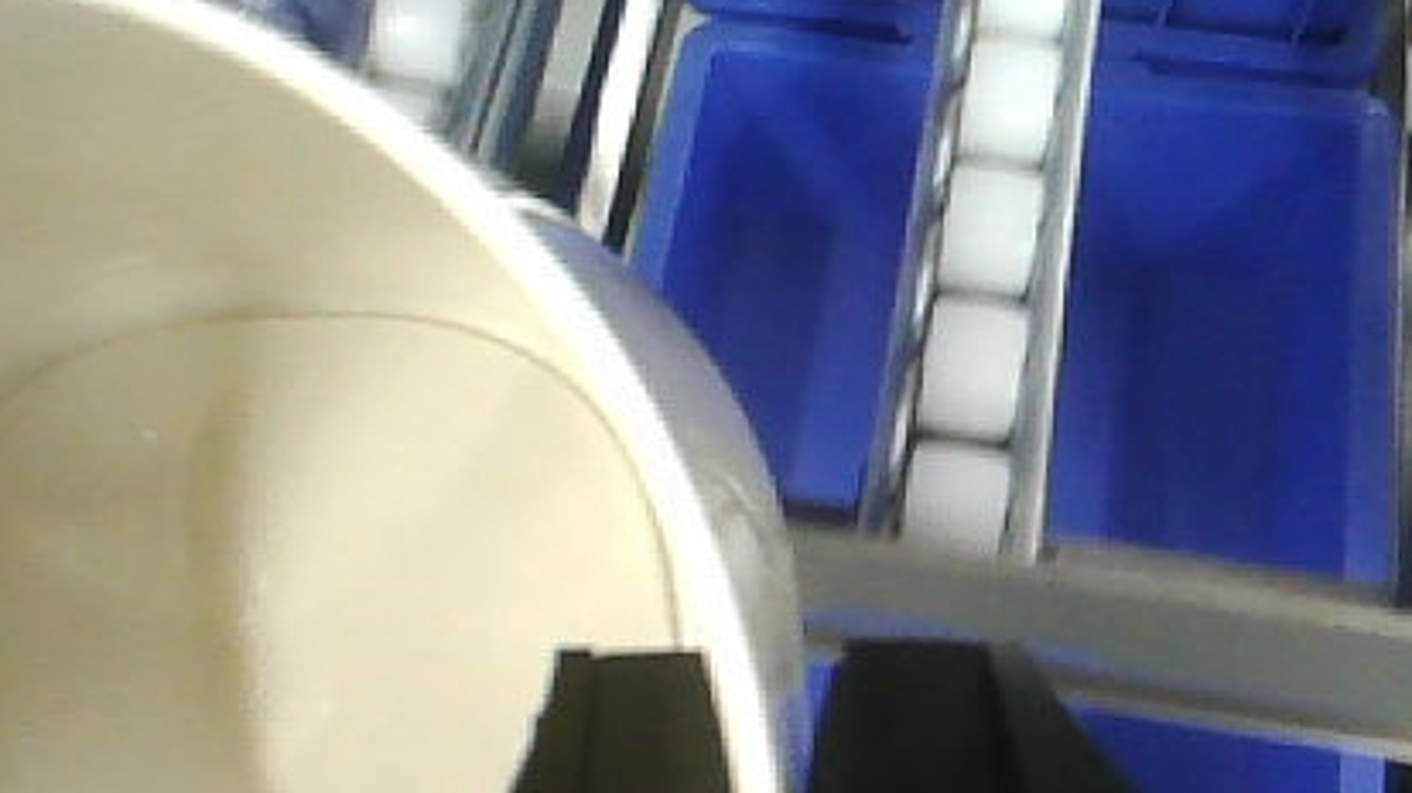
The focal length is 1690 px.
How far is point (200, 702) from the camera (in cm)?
18.6
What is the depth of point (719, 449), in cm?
12.3
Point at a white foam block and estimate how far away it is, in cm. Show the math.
Position in the image: (958, 483)
Endpoints: (903, 489), (1008, 504)
Size in the image = sqrt((1008 - 903)^2 + (504 - 489)^2) = 106 px
Real size ≈ 2.4 cm
Distance = focal length * real size / size in the image = 1690 * 2.4 / 106 = 38.3 cm
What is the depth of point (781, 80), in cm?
80.6
